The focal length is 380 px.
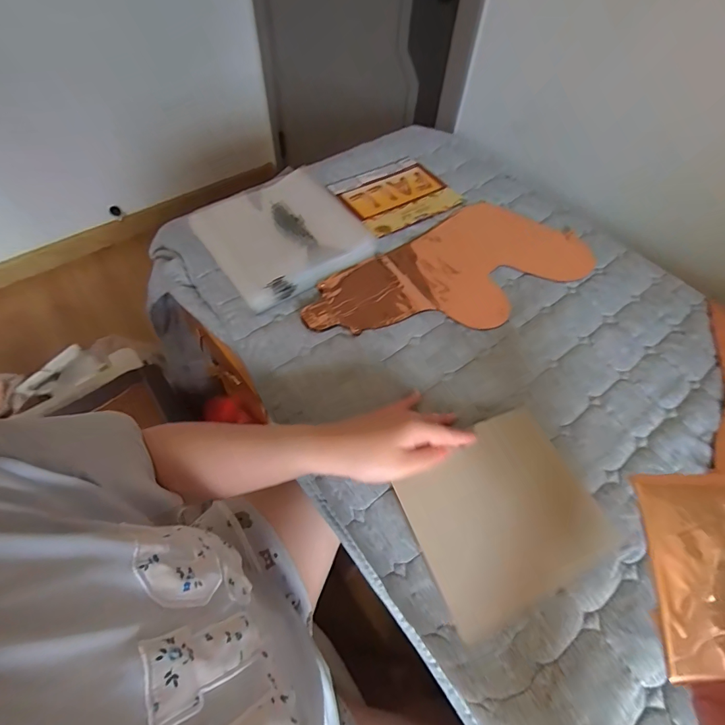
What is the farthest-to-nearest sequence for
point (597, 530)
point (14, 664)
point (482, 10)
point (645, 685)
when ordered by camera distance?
1. point (482, 10)
2. point (597, 530)
3. point (645, 685)
4. point (14, 664)

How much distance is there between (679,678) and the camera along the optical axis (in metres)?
0.238

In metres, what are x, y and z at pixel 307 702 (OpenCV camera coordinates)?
(-0.045, 0.280, 0.315)

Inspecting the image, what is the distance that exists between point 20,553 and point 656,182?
35.51 inches

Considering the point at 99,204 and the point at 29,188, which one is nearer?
the point at 29,188

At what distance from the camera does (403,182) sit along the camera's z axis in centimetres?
68.7

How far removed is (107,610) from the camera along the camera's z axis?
22.0cm

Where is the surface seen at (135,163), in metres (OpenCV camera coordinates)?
(-0.737, -0.647, 1.239)

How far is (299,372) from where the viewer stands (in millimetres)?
473

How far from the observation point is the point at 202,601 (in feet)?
0.909

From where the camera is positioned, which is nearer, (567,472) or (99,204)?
(567,472)

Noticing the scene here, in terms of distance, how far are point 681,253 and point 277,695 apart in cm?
88.3

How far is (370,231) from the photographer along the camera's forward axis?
607 millimetres

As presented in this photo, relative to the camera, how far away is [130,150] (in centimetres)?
116.5

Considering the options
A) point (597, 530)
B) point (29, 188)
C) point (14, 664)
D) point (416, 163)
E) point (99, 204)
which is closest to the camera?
point (14, 664)

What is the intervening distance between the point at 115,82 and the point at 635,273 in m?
1.114

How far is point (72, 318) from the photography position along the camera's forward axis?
1326 millimetres

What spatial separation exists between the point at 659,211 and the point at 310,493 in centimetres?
75.4

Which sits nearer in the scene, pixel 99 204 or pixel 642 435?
pixel 642 435

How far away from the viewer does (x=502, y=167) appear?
718mm

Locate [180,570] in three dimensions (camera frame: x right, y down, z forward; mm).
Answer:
(-132, 151, 277)

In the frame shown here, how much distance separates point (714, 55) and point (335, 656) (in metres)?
1.043

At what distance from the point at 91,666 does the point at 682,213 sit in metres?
0.932
